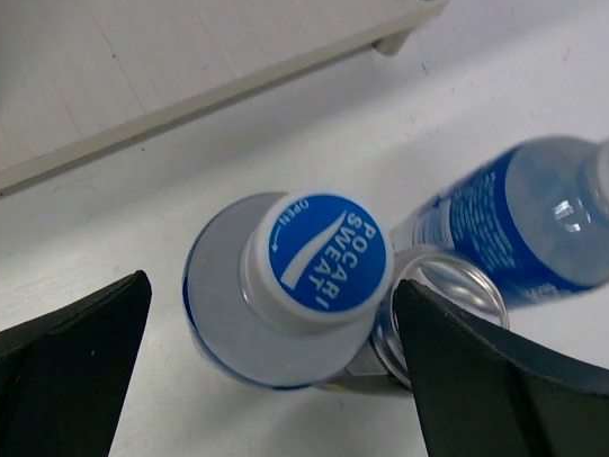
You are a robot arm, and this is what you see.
Input: For alignment with the bottle at <552, 217>, is a left correction of the hand required?
Output: no
